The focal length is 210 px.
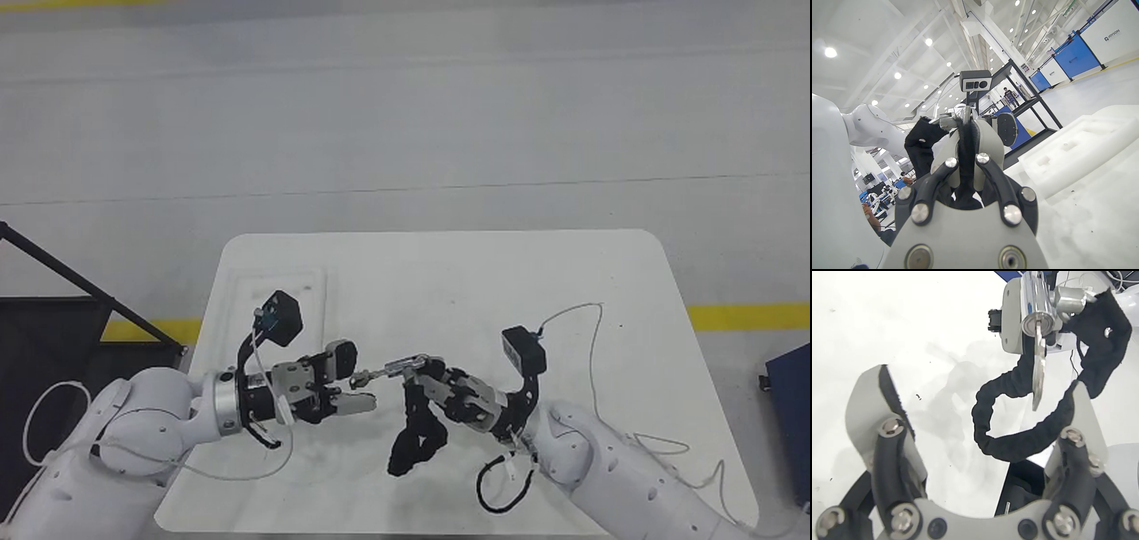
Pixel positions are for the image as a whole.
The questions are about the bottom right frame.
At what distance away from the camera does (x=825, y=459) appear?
27.8 cm

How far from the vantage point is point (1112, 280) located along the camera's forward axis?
11.070 ft

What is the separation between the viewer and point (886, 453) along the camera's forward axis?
0.257 feet

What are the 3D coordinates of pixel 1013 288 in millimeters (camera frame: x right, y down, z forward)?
(30, -93, 156)

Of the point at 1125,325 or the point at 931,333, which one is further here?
the point at 931,333

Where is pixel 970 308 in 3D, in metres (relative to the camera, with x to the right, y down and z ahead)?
(-0.012, -0.245, 0.512)

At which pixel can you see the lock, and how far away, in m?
[1039,319], 0.111 m

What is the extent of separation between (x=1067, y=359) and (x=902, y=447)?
1.966 m

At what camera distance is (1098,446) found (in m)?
0.091

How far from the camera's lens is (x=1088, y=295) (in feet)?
0.389

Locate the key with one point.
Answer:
(1039, 373)

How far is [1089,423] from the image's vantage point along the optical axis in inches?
3.89

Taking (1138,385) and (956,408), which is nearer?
(956,408)

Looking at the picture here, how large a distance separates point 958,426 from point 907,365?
5.63 inches

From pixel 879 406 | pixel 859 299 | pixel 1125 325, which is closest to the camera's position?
pixel 879 406

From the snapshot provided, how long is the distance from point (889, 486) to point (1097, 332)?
0.467 feet

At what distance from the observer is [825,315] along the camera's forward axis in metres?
0.338

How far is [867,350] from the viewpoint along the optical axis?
0.353m

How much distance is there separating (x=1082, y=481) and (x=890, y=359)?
1.192ft
